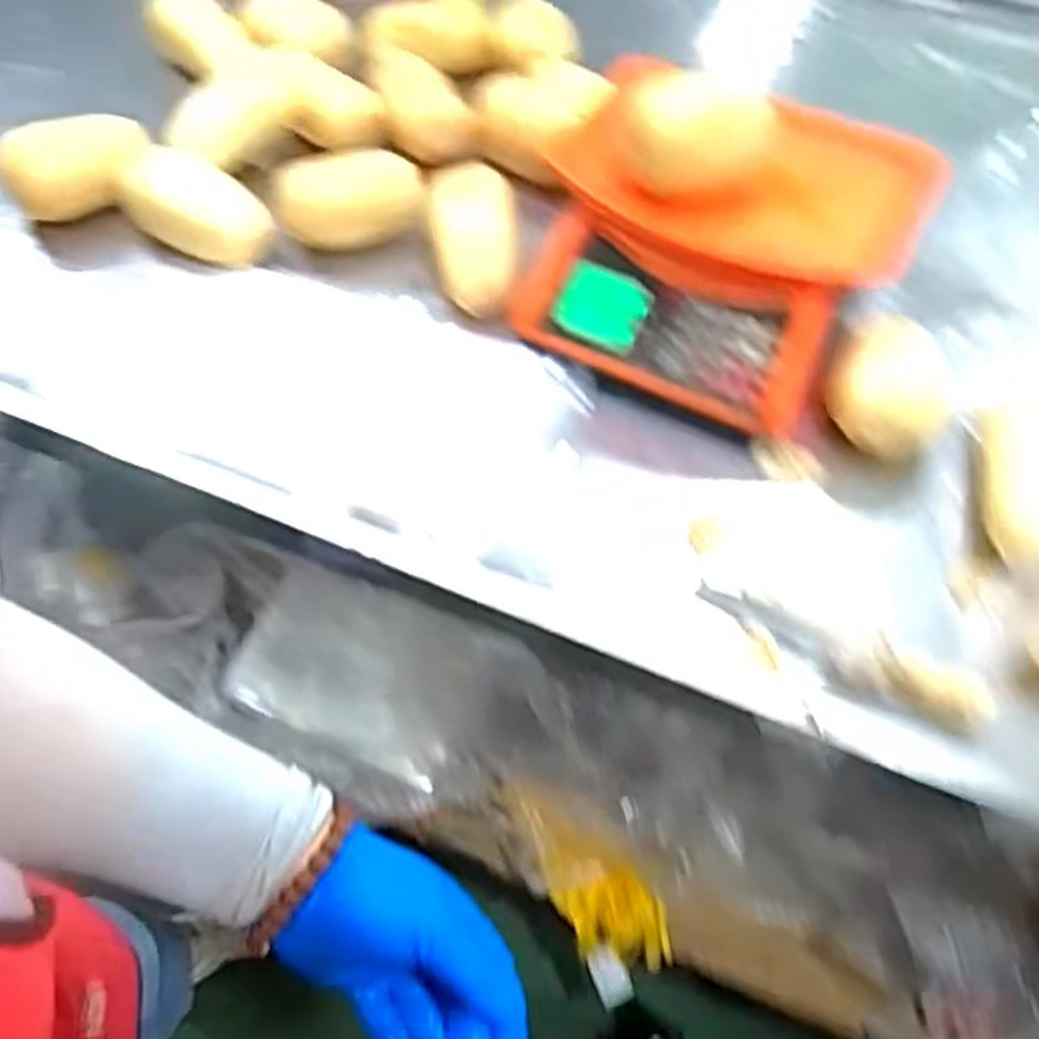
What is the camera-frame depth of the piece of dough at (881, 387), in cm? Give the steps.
Edge pixels: (889, 315), (889, 461)
Physical span across the line of sight ≈ 11.5 cm
Apparent span = 461 - 315 = 146 px
Focal length ≈ 970 px
Distance = focal length * physical span / apparent span = 970 * 11.5 / 146 = 76.4 cm
